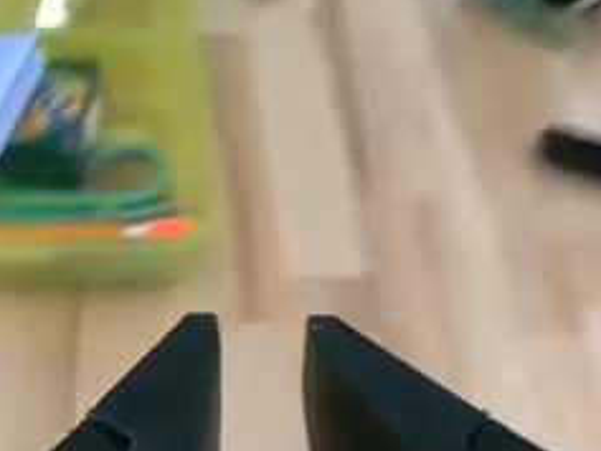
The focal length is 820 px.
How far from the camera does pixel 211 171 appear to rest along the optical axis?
0.391 m

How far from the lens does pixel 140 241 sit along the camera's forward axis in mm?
344

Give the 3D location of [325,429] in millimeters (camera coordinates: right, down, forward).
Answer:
(2, 23, 95)

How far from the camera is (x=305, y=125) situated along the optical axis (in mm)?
450

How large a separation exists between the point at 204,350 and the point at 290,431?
255mm

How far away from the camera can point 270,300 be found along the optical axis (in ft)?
1.229

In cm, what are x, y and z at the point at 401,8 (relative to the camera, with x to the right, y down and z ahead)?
(6.2, -13.8, 53.3)

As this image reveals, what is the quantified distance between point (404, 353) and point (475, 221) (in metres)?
0.093

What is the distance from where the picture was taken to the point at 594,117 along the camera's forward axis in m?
0.500

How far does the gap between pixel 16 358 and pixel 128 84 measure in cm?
16.5

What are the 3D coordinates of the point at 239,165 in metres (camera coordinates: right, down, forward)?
(-0.033, -0.031, 0.423)

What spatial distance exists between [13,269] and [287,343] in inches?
4.83

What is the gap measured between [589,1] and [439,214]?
219mm

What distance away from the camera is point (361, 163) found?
440 millimetres

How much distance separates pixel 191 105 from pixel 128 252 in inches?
4.31

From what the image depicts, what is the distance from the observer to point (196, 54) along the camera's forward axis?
0.460m

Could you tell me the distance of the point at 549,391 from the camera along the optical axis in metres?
0.375

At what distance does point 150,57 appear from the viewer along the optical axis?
429mm
